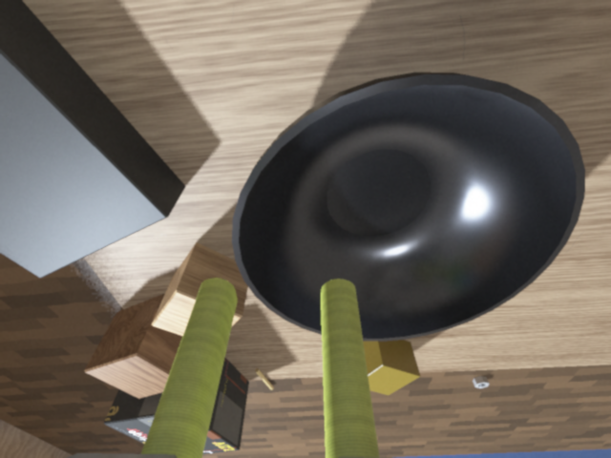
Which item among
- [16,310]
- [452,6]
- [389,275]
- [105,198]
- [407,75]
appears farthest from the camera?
[16,310]

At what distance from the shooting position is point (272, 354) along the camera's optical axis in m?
0.294

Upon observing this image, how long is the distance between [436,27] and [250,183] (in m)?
0.101

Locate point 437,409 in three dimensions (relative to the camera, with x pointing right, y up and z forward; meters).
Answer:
(0.166, -0.227, 0.382)

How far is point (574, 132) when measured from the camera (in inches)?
6.09

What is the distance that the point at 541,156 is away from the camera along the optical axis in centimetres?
12.5

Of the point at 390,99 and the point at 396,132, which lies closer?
the point at 390,99

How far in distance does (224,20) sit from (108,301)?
223 millimetres

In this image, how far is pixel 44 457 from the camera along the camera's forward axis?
1.576ft

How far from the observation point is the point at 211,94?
5.63 inches

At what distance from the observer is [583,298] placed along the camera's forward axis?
240 mm

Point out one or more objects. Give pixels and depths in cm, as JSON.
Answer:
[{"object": "block", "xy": [136, 351], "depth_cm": 19.8}, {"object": "box", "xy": [67, 156], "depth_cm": 12.9}, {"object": "bowl", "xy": [410, 203], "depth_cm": 17.8}, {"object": "cube", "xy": [189, 285], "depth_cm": 17.6}, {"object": "nut", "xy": [480, 382], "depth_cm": 32.1}]

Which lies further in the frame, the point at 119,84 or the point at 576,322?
the point at 576,322

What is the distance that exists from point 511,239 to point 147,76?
0.642ft

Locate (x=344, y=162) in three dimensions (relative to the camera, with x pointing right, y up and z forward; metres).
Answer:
(0.020, 0.035, 0.161)

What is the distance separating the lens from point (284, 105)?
14.6cm

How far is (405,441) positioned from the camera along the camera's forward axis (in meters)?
0.457

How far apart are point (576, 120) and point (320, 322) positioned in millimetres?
170
